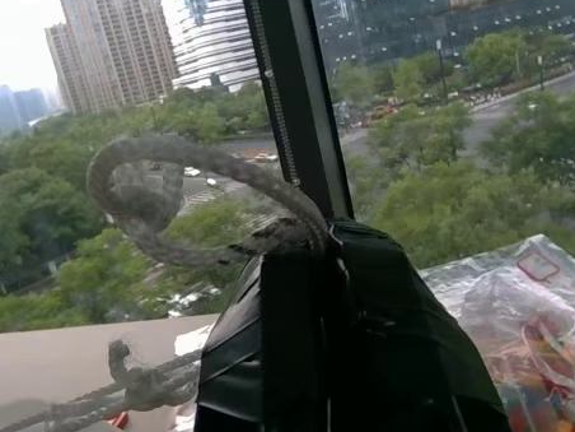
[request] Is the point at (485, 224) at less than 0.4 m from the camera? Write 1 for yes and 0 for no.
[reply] 0
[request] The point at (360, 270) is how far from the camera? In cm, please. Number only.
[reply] 7.4
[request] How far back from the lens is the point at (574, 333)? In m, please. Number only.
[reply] 0.341
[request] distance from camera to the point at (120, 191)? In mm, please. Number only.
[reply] 78
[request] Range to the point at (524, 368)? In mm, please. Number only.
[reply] 325
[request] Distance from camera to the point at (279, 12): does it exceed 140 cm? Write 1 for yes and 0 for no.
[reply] 0
